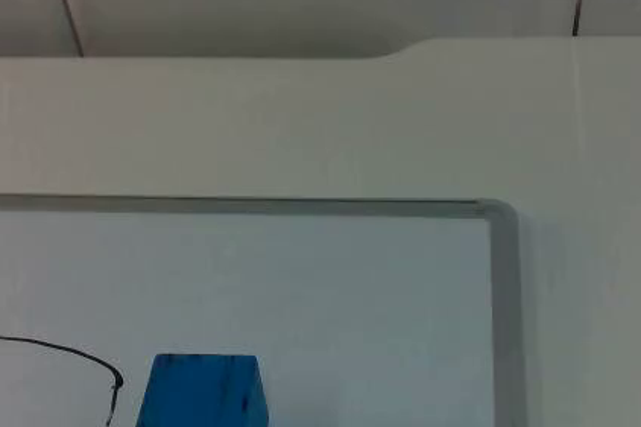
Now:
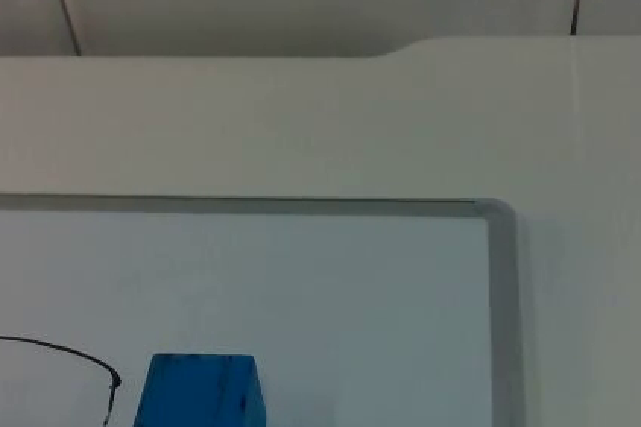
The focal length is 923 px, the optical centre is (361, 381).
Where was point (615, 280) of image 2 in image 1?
[618, 280]
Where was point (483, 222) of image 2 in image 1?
[485, 223]
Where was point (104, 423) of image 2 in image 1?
[106, 423]
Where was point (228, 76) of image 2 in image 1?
[230, 77]
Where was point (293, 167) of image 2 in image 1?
[295, 168]
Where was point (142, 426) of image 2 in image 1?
[144, 426]
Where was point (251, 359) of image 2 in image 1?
[253, 359]
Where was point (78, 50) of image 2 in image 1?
[80, 51]
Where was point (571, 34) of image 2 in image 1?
[573, 35]
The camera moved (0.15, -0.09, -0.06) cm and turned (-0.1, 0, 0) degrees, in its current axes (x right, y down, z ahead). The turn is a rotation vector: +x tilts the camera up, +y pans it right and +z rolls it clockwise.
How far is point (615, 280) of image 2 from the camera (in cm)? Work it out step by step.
In image 1: (618, 280)
Lens distortion: small
Corrected for the turn = (618, 280) rotated by (0.1, 0, 0) degrees = (618, 278)
Shift in x = 618 − 615 = 3 px, too small to triangulate
Depth ≈ 53.3 cm
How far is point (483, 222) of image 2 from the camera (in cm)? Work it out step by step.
In image 1: (485, 223)
Lens distortion: small
Corrected for the turn = (485, 223) rotated by (0.1, 0, 0) degrees = (485, 221)
Shift in x = 485 − 483 = 2 px, too small to triangulate
Depth ≈ 56.8 cm
